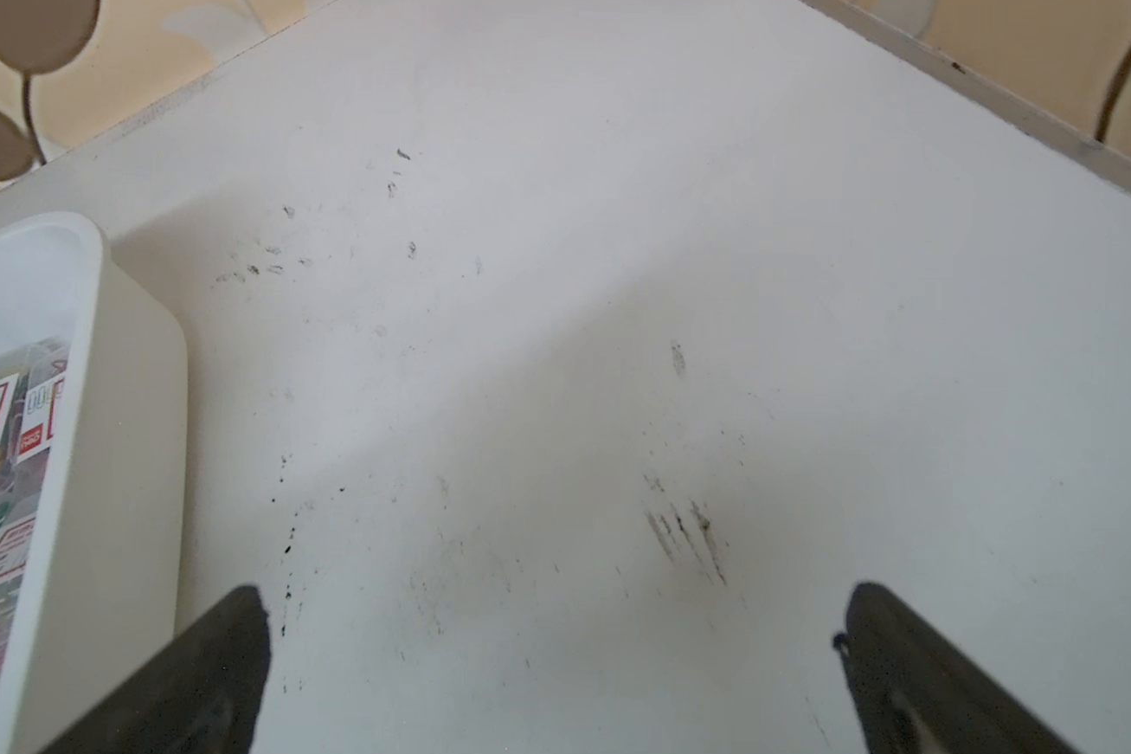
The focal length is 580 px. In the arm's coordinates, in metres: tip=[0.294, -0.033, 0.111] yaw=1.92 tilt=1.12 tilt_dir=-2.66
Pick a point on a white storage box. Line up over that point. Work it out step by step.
White storage box: at (27, 286)
Where the gripper would land: (641, 685)
Offset right in the picture ~ -0.273 m
Offset up in the picture ~ 0.148 m
Picture right, in the arm's axes = (cos(yaw), sin(yaw)) = (cos(1.92), sin(1.92)) = (-0.342, 0.940)
Picture up, in the arm's axes = (-sin(yaw), cos(yaw)) = (-0.940, -0.342)
Move = offset right * picture right + offset up * picture up = -0.273 * (-0.342, 0.940) + 0.148 * (-0.940, -0.342) = (-0.046, -0.307) m
Target = tip + move = (0.294, -0.033) + (-0.046, -0.307) = (0.248, -0.340) m
Length of the move = sqrt((-0.046)**2 + (-0.307)**2) = 0.310 m
Lined up before the move (within 0.02 m)? 0.310 >= 0.02, so no
